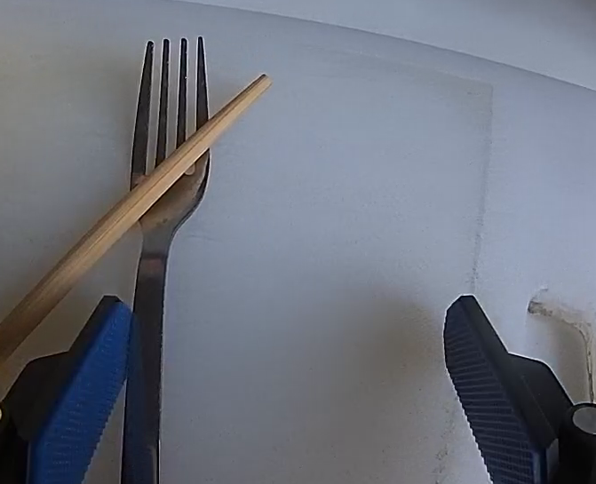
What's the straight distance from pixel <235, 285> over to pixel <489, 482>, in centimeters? About 7.6cm, straight-line.
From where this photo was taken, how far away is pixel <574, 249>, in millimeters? Its depth is about 138mm.
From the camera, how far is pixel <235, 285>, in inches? It's 5.2in away.
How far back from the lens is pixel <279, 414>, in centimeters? Its depth is about 11.7cm.
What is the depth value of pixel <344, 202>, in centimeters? Roughly 14.6cm from the viewpoint.
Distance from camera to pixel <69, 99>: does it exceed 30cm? No.
